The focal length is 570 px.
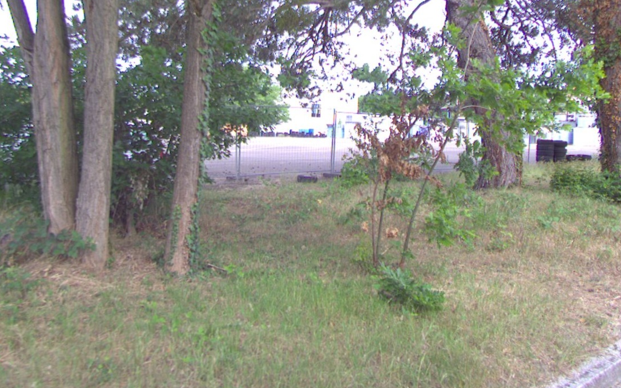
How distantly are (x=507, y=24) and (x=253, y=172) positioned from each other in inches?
339

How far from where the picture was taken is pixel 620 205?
9289 mm

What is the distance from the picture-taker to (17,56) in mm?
5118

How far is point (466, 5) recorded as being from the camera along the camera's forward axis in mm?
4321

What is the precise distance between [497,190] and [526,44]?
859cm

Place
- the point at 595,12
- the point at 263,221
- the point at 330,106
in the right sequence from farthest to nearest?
1. the point at 330,106
2. the point at 595,12
3. the point at 263,221

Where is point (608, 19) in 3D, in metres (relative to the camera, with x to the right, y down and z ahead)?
(5.42, -3.06, 10.30)

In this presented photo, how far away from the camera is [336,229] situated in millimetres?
7610

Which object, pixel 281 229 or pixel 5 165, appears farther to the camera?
pixel 281 229

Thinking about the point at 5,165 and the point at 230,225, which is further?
the point at 230,225

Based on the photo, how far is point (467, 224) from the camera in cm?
739

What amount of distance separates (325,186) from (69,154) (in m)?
6.45

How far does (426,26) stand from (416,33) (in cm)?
120

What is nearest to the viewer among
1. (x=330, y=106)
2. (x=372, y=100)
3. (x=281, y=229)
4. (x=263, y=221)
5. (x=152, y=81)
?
(x=372, y=100)

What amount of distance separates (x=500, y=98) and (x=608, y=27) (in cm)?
752

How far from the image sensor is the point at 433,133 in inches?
198

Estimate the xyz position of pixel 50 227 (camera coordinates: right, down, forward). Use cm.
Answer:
(-222, 28, 479)

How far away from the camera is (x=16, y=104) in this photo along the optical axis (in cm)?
518

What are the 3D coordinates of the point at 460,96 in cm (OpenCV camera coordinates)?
(117, -73, 441)

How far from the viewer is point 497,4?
4339 millimetres

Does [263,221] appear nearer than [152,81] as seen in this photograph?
No

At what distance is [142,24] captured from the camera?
25.1 ft

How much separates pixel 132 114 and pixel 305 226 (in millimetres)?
2670
